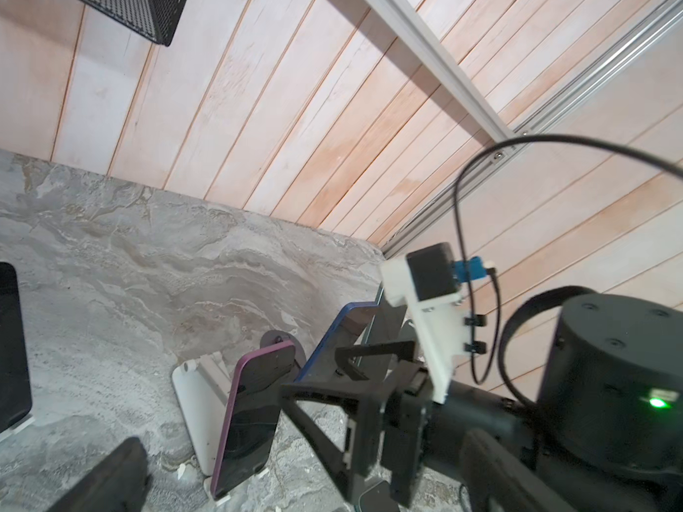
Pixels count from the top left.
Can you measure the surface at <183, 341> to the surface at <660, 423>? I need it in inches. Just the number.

15.6

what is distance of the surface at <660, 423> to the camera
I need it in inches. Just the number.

6.0

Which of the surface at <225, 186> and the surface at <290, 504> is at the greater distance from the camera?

surface at <225, 186>

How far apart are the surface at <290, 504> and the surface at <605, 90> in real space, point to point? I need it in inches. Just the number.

34.4

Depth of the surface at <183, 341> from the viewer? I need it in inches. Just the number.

15.0

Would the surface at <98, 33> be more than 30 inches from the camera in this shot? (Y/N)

N

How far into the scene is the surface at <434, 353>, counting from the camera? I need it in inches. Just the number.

8.6

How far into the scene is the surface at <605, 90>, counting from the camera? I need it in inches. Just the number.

28.3

